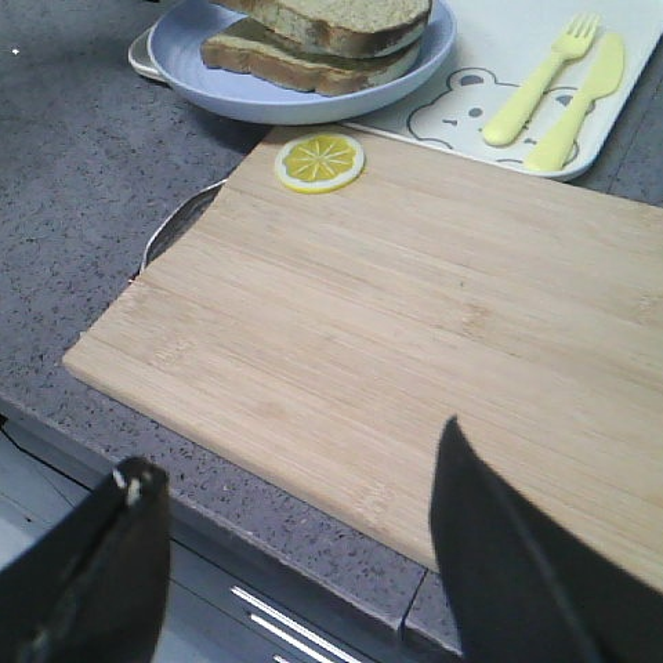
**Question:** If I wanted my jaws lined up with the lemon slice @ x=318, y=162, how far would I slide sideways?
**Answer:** right 0.018 m

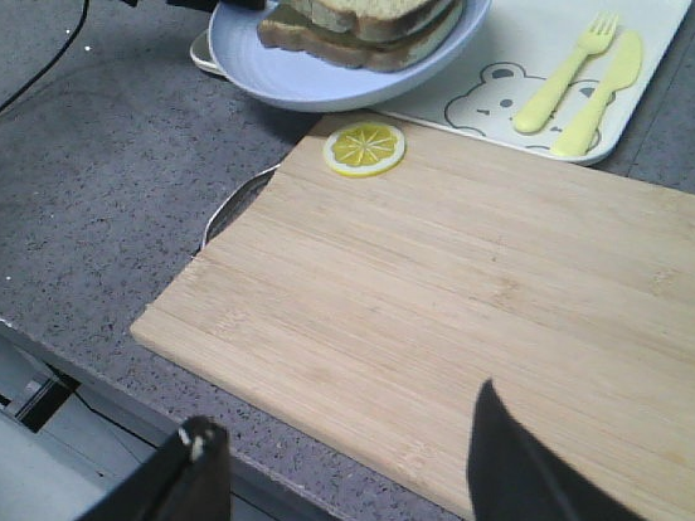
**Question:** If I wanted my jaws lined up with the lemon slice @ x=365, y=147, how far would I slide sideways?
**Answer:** right 0.018 m

